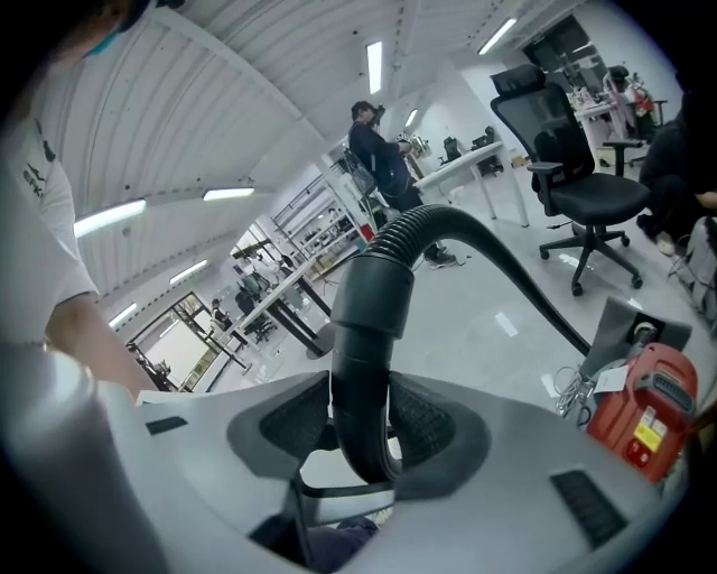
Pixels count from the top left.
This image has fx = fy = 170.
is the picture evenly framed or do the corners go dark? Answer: the corners go dark, with a curved fisheye look to the whole picture.
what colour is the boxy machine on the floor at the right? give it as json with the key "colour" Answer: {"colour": "red"}
Which is the closer of the two, point [266, 170] or point [266, 369]? Answer in a sentence. Answer: Between point [266, 170] and point [266, 369], the one that comes first in depth is point [266, 369].
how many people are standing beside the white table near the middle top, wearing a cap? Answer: just one
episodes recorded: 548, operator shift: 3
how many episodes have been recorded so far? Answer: 548 episodes have been recorded so far.
How far away from the viewer does point [450, 339] sit? A rough figure will do. Tell me briefly. Answer: Point [450, 339] appears at a camera distance of 90 cm.
Distance of point [362, 420] from the lens? A rough figure will do. Tell me briefly. Answer: Measured from the camera, point [362, 420] is 9 cm away.
Give me the depth of point [426, 354]. A rough figure will do. Answer in a sentence. Answer: The estimated depth of point [426, 354] from the camera is 94 cm.
